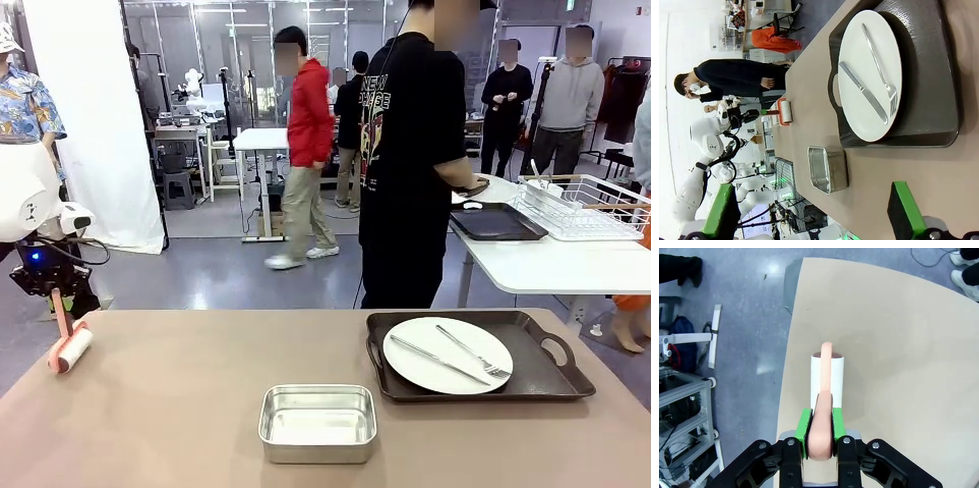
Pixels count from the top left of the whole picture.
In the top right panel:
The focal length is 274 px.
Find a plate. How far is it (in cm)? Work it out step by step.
Location: (871, 74)
Endpoints: (870, 10), (870, 141)
Apparent span = 141 − 10 = 131 px
True span ≈ 25.6 cm
Depth = focal length × true span ÷ apparent span = 274 × 25.6 ÷ 131 = 53.5 cm
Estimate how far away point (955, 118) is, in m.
0.343
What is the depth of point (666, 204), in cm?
380.4
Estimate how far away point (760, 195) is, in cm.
216.9
